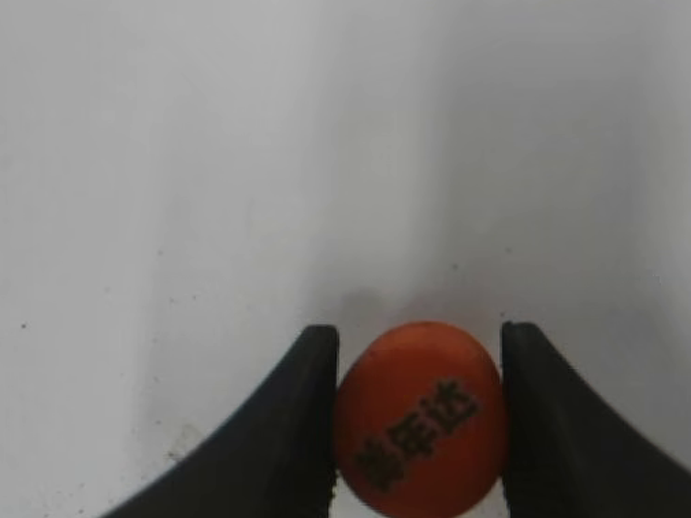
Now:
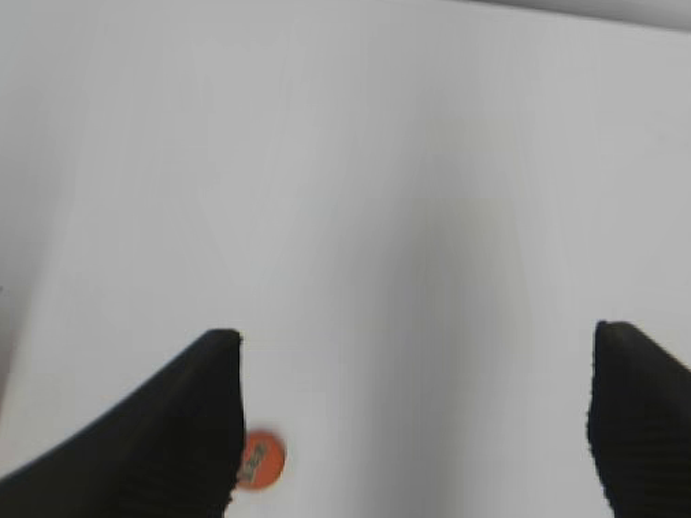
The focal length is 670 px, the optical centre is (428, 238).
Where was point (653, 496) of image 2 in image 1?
on the gripper
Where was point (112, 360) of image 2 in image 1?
[25, 100]
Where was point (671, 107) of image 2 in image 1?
out of view
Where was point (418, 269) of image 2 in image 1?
out of view
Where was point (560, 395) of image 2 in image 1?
out of view
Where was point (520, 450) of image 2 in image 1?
out of view
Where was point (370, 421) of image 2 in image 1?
[656, 203]
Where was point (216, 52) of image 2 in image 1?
out of view
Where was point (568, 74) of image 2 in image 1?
out of view
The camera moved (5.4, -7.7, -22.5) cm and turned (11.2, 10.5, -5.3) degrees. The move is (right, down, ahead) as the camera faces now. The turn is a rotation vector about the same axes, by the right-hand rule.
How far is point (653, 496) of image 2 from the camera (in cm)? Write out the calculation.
Same point in image 1: it moves with the camera, so can't triangulate
Depth by eye: about 9.6 cm
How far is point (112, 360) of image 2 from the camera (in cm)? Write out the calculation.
Same point in image 1: (25, 100)
Lens distortion: small
With the camera's turn undone = (25, 100) rotated by (-11.2, -10.5, 5.3) degrees = (-139, 177)
Parallax in x = -139 - 112 = -251 px
Pixels from centre = -139 - 428 = -567 px
Depth = (focal length * move right - pixels from centre * move ahead) / parallax = (670 * 5.4 - (-567) * (-22.5)) / (-251) = (3618 - 12757.5) / (-251) = -9139.5 / (-251) = 36.4 cm
